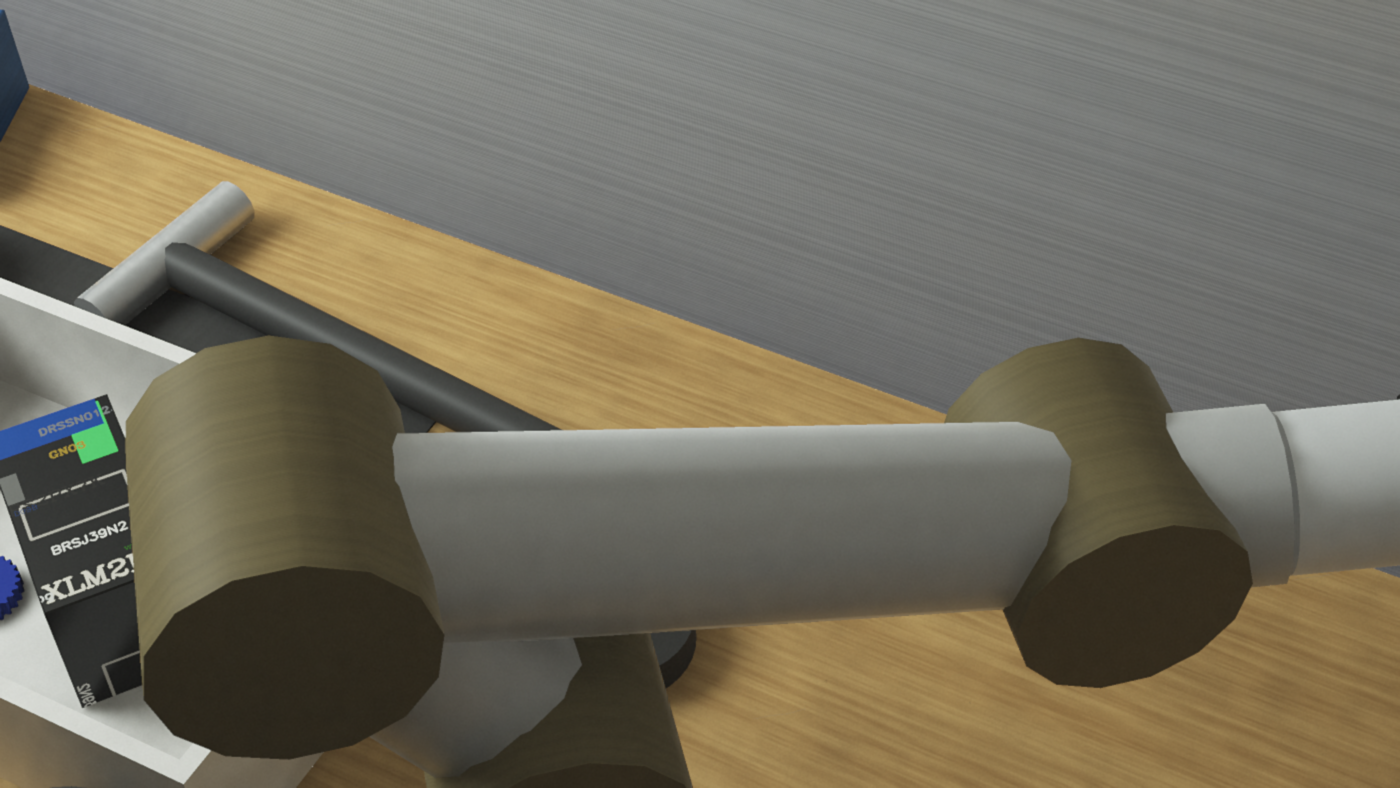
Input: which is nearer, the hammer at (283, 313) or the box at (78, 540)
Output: box
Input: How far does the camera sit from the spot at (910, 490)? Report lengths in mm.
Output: 792
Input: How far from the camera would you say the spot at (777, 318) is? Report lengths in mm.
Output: 1616
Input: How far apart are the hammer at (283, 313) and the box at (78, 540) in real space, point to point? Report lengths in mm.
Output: 206
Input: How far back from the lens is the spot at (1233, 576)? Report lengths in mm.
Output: 834
